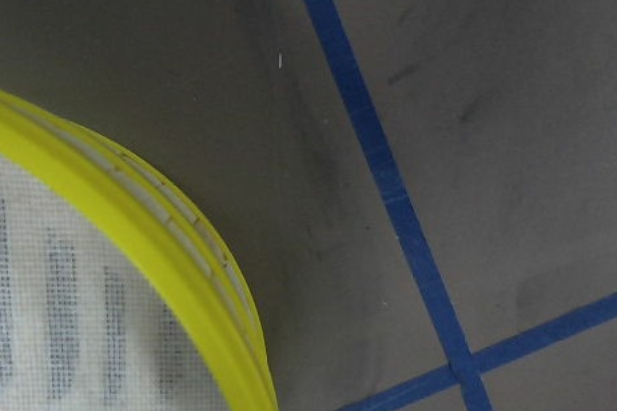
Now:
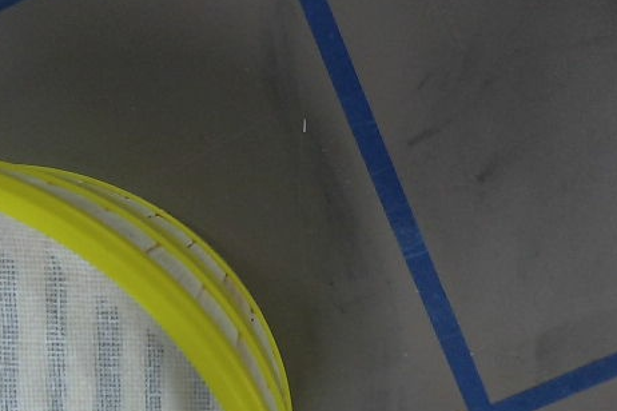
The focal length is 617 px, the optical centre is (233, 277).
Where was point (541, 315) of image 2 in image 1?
[523, 262]
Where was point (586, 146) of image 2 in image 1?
[573, 85]
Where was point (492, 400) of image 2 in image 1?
[471, 350]
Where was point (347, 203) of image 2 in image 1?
[325, 144]
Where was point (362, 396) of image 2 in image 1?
[339, 347]
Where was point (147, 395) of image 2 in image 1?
[111, 337]
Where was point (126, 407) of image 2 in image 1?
[88, 350]
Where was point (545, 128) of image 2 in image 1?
[531, 66]
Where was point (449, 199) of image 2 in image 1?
[431, 140]
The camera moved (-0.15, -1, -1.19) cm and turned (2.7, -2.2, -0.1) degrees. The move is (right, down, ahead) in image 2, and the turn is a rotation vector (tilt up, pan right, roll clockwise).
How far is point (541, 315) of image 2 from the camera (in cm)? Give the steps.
Match in image 1: (523, 262)
Lens distortion: small
Corrected for the turn = (523, 262) rotated by (-2.7, 2.2, 0.1) degrees = (552, 292)
Disparity in y = 292 - 315 = -23 px
Pixels from centre = 292 - 277 = 15 px
Depth = (focal length * move down - pixels from centre * move ahead) / disparity = (617 * (-1) - 15 * (-1.19)) / (-23) = (-617 - (-17.85)) / (-23) = -599.15 / (-23) = 26.1 cm
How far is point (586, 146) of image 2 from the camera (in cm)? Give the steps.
Match in image 1: (573, 85)
Lens distortion: small
Corrected for the turn = (573, 85) rotated by (-2.7, 2.2, 0.1) degrees = (600, 113)
Disparity in y = 113 - 146 = -33 px
Pixels from centre = 113 - 277 = -164 px
Depth = (focal length * move down - pixels from centre * move ahead) / disparity = (617 * (-1) - (-164) * (-1.19)) / (-33) = (-617 - 195.16) / (-33) = -812.16 / (-33) = 24.6 cm
